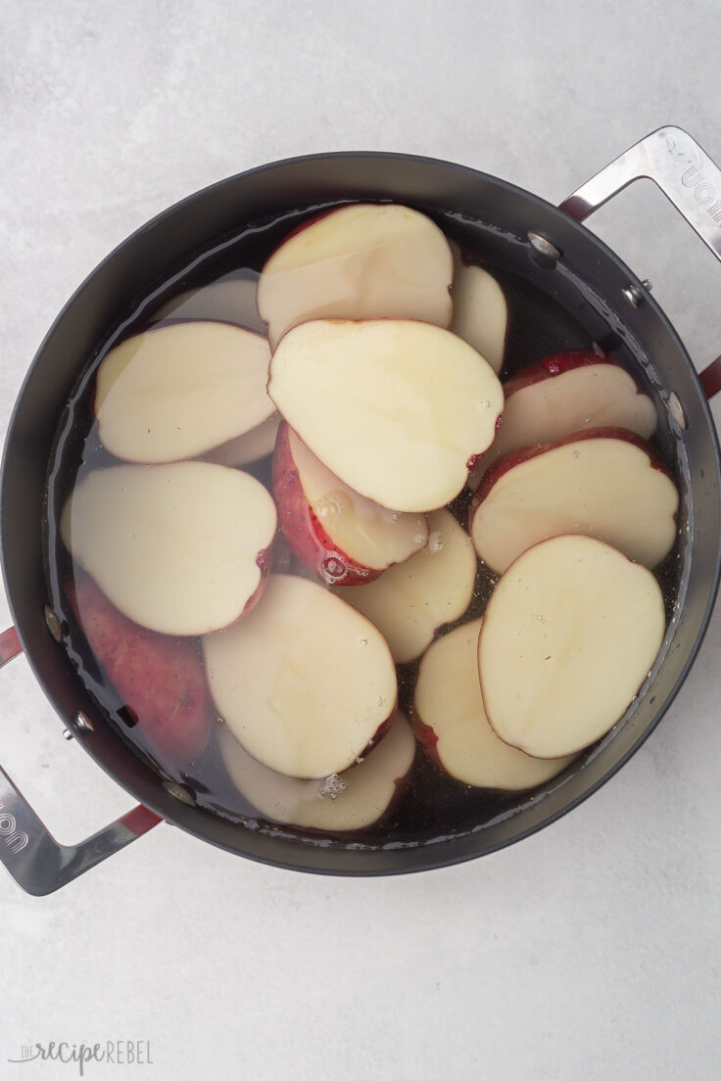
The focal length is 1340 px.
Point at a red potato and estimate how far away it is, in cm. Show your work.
Pixel: (387, 405)
Edge pixels: (274, 353), (484, 448)
Apparent span = sqrt((484 - 274)**2 + (448 - 353)**2) = 230 px
Actual span ~ 8.2 cm
Distance = focal length * actual span / apparent span = 1340 * 8.2 / 230 = 47.8 cm
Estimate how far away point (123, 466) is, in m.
0.504
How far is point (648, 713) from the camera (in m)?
0.491
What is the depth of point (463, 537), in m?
0.495
